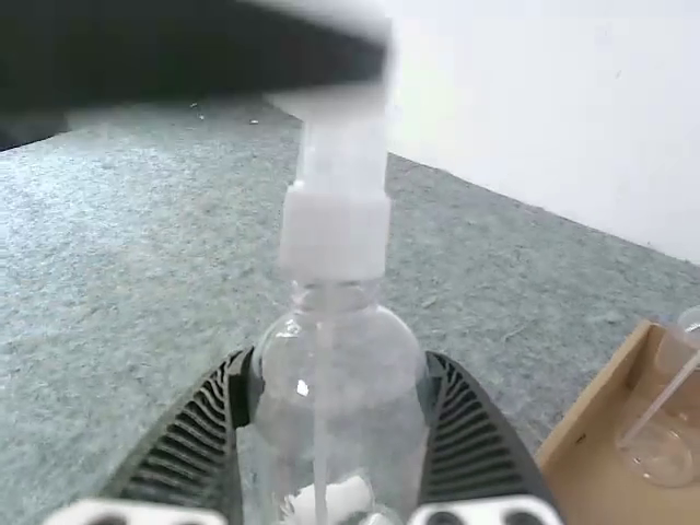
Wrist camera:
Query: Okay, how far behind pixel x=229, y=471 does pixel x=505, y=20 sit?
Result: Approx. 32.0 centimeters.
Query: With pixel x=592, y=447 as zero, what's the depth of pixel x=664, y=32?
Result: Approx. 8.3 centimeters.
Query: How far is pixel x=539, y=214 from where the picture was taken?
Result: Approx. 43.1 centimeters.
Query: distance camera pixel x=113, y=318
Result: Approx. 31.2 centimeters.
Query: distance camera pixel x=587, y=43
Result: Approx. 38.0 centimeters.
